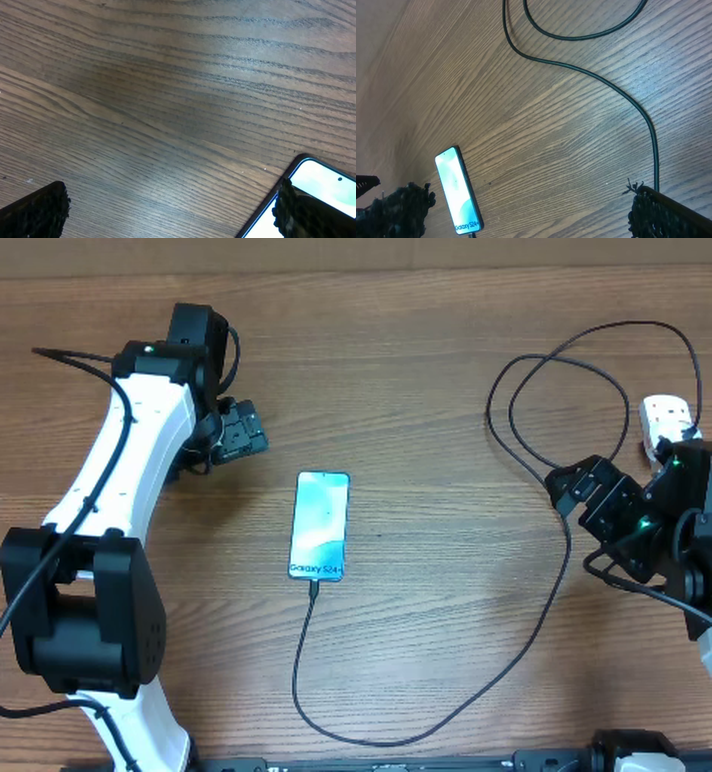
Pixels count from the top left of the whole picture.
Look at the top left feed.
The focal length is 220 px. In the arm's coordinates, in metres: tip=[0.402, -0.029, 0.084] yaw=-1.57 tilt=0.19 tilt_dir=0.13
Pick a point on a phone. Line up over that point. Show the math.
Phone: at (331, 193)
Going straight down, the gripper lands at: (177, 129)
Offset right in the image ≈ 0.132 m
Offset up in the image ≈ -0.052 m
Image right, in the arm's axes = (cos(yaw), sin(yaw)) = (cos(-1.57), sin(-1.57)) = (0.001, -1.000)
Image up, in the arm's axes = (-sin(yaw), cos(yaw)) = (1.000, 0.001)
Move = offset right × image right + offset up × image up = 0.132 × (0.001, -1.000) + (-0.052) × (1.000, 0.001) = (-0.052, -0.132) m
New position = tip + move = (0.402, -0.029) + (-0.052, -0.132) = (0.350, -0.161) m
Length of the move = √((-0.052)² + (-0.132)²) = 0.142 m
Lined up to begin with (within 0.02 m)? 0.142 ≥ 0.02, so no
